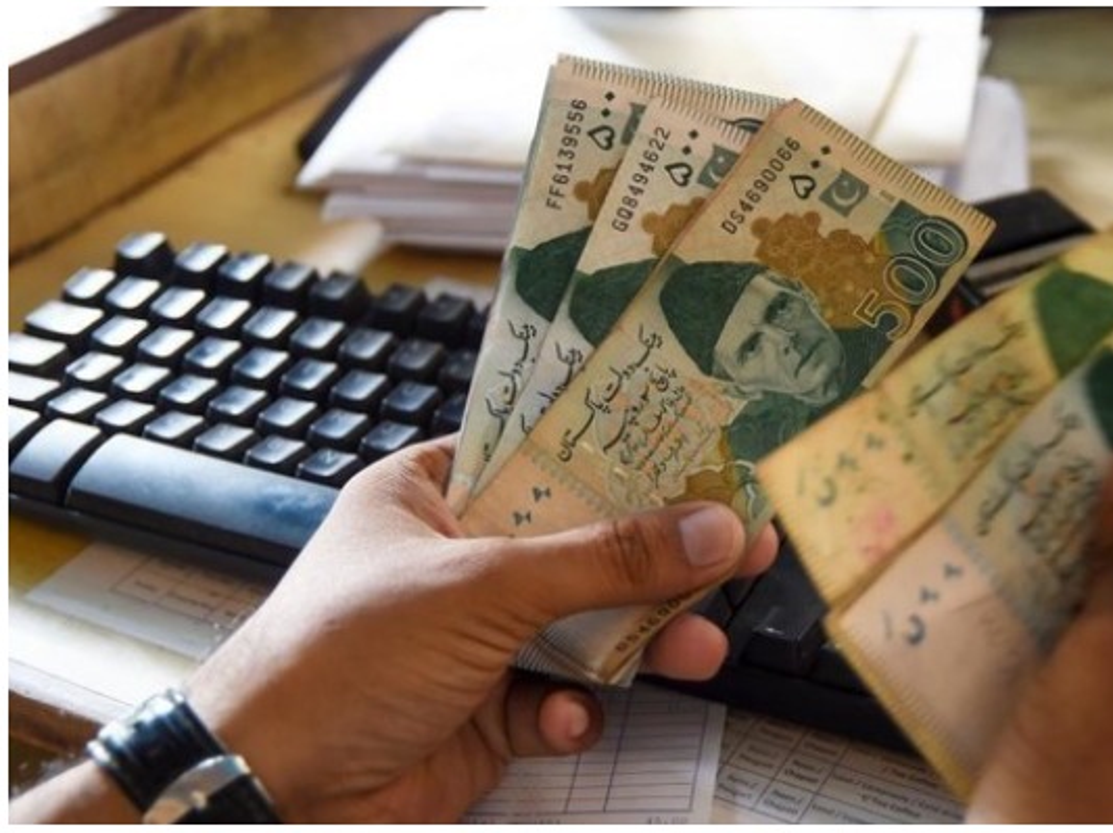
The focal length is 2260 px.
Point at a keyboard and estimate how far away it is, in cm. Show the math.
Position in the image: (326, 399)
Edges: (9, 374), (786, 541)
Size in the image = √((786 - 9)² + (541 - 374)²) = 795 px
Real size ≈ 24.1 cm
Depth = focal length · real size / size in the image = 2260 · 24.1 / 795 = 68.5 cm
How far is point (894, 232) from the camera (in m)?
0.58
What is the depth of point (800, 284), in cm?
59.2
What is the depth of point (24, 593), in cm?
65.2
